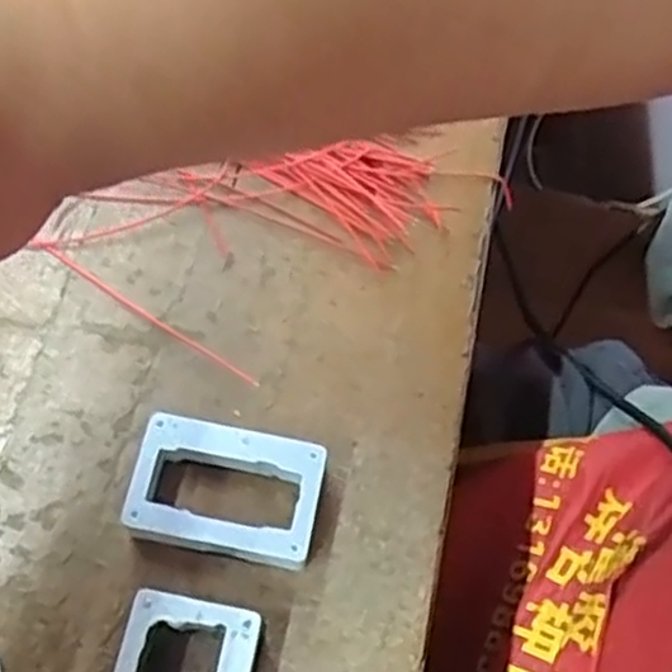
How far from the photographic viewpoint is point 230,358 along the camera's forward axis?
1.056ft

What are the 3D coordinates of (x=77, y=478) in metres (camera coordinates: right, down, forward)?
(-0.088, 0.049, 0.299)

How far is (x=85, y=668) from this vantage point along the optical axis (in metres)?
0.274

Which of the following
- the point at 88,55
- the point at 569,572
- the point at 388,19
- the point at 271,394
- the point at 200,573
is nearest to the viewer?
the point at 88,55

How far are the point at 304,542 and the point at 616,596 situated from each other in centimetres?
14.5

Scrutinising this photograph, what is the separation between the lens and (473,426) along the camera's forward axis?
0.440 metres

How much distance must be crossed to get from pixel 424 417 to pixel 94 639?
13.3 centimetres

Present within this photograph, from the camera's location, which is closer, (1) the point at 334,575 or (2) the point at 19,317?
(1) the point at 334,575

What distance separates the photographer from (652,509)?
0.377 metres

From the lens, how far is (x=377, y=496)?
0.304m

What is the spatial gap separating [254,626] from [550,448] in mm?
199

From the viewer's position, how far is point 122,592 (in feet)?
0.933

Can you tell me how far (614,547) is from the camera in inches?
14.50

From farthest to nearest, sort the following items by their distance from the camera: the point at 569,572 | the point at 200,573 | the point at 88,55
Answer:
the point at 569,572
the point at 200,573
the point at 88,55

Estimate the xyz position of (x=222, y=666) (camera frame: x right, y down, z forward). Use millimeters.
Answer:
(-34, 98, 261)

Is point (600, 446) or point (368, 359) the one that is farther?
point (600, 446)

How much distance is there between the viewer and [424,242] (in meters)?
0.348

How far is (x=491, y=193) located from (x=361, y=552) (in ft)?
0.507

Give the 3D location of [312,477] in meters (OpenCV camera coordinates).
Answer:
(-0.008, 0.046, 0.288)

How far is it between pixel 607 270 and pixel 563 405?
0.369 meters

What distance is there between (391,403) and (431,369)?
0.020 m

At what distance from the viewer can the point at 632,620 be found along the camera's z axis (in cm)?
33.8

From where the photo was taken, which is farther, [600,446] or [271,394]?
[600,446]
